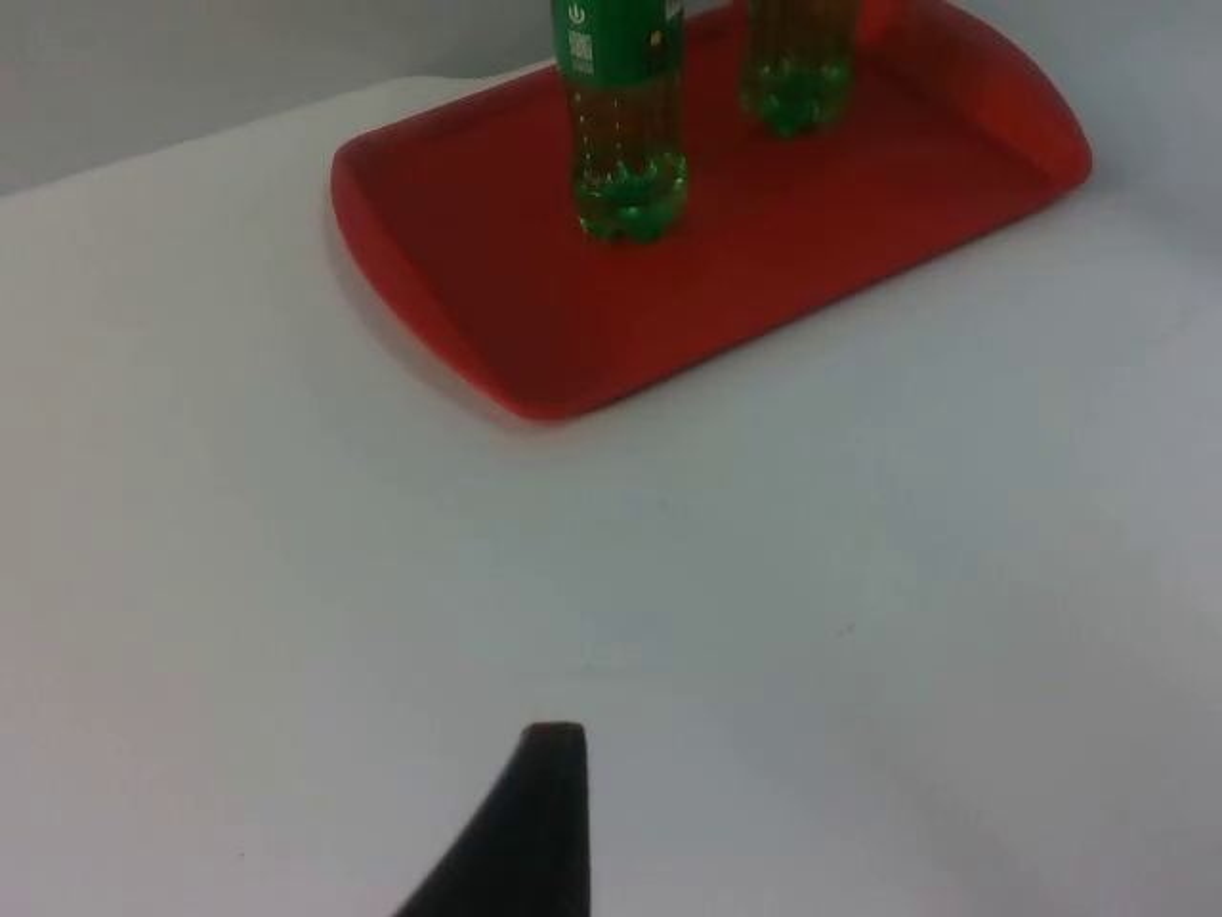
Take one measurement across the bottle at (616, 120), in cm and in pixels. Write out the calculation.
Actual size: about 5.2 cm
Opposite edges: (572, 121), (679, 119)
Size in pixels = sqrt((679 - 572)^2 + (121 - 119)^2) = 107 px
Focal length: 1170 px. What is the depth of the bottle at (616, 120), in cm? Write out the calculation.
Depth = focal length * actual size / size in pixels = 1170 * 5.2 / 107 = 56.9 cm
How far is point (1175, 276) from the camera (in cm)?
58.4
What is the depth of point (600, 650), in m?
0.462
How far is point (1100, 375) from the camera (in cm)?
54.4
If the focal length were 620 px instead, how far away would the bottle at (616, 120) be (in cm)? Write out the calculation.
Depth = focal length * actual size / size in pixels = 620 * 5.2 / 107 = 30.1 cm
